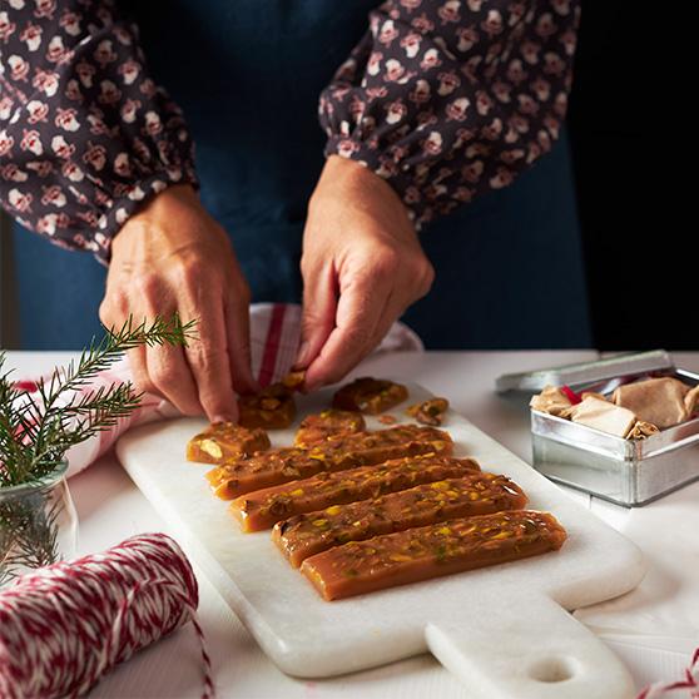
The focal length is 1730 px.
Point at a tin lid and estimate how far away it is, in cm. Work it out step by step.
Location: (585, 372)
Opposite edges: (495, 386), (672, 357)
Span in pixels = √((672 − 495)² + (386 − 357)²) = 179 px
True span ≈ 12.4 cm
Distance from the camera = focal length × true span ÷ span in pixels = 1730 × 12.4 ÷ 179 = 119.8 cm
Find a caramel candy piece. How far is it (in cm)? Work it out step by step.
Location: (431, 553)
Opposite edges: (306, 575), (561, 528)
Span in pixels = √((561 − 306)² + (575 − 528)²) = 259 px
True span ≈ 14.6 cm
Distance from the camera = focal length × true span ÷ span in pixels = 1730 × 14.6 ÷ 259 = 97.5 cm
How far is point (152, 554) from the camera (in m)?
0.931
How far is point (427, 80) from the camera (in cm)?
128.8
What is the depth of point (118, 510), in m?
1.109
